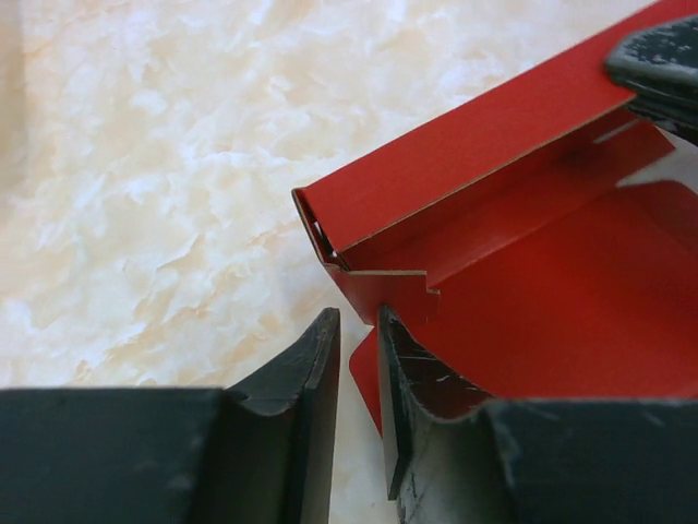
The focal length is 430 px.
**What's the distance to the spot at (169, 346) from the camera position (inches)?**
Around 7.7 in.

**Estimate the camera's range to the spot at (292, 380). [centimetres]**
The camera is 8.4 cm from the spot at (292, 380).

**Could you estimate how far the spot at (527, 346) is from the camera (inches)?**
6.4 in from the camera.

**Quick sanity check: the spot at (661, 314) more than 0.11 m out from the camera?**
yep

